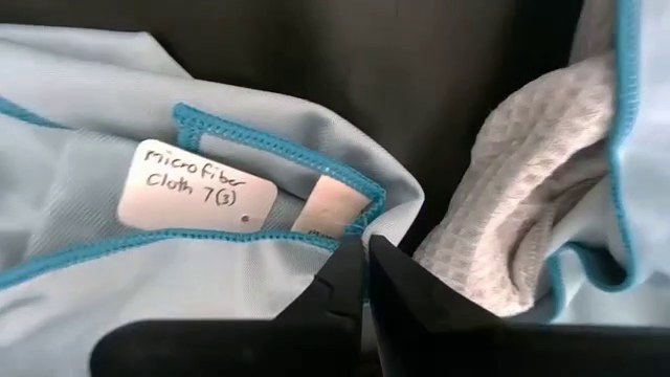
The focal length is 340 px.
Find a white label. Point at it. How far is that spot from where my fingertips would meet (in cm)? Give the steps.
Where the fingertips would meet: at (370, 248), depth ≈ 10.9 cm
White label: at (186, 192), depth ≈ 11.8 cm
Ahead = object depth - fingertip depth = 11.8 - 10.9 = 0.9 cm
Right of the fingertips ≈ -6.3 cm
Down from the fingertips ≈ -1.8 cm
Distance = √(ahead² + right² + down²) = √(0.9² + (-6.3)² + (-1.8)²) = 6.6 cm
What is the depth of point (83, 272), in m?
0.125
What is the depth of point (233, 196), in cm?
12.2
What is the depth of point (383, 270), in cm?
8.2
